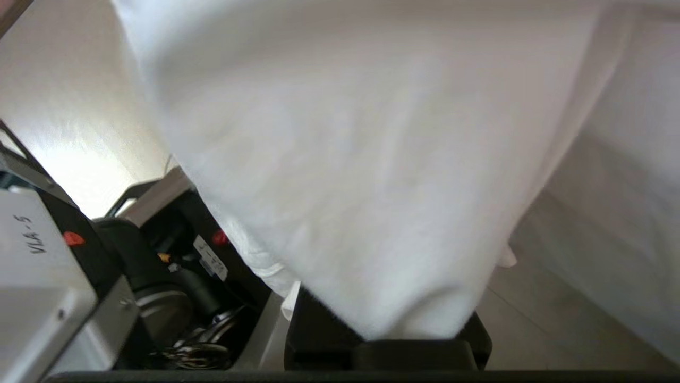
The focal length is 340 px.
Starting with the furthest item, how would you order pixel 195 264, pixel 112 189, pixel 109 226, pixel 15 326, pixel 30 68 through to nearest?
1. pixel 30 68
2. pixel 112 189
3. pixel 195 264
4. pixel 109 226
5. pixel 15 326

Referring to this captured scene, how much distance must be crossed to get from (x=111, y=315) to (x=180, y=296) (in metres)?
0.13

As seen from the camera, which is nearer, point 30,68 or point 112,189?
point 112,189

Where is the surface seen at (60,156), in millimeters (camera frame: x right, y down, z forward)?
(-1007, -128, 1218)

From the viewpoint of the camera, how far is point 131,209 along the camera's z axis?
27.79 inches

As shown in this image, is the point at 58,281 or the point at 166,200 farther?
the point at 166,200

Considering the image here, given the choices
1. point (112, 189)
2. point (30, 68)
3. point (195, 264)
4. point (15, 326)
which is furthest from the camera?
point (30, 68)

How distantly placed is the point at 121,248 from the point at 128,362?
18.7cm

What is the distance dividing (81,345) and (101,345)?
21 millimetres

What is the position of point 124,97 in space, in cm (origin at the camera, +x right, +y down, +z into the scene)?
(-74.5, -32.5, 116.9)

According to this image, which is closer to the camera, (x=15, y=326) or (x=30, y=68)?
(x=15, y=326)

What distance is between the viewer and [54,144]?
125.2cm

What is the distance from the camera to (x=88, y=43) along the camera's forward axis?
1.33 metres

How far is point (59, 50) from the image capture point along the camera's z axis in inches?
54.47

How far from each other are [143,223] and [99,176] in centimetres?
60.6

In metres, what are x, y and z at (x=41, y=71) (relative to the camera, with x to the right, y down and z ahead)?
(-1.234, -0.499, 1.401)

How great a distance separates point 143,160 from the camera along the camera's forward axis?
1.06 metres

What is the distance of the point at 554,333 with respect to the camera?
62.0 centimetres

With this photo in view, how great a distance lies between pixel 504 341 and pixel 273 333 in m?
0.44

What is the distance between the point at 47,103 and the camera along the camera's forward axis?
1.33 metres

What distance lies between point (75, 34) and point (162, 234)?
1.22 meters

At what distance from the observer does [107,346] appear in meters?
0.28

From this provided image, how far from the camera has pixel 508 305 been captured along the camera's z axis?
660 millimetres
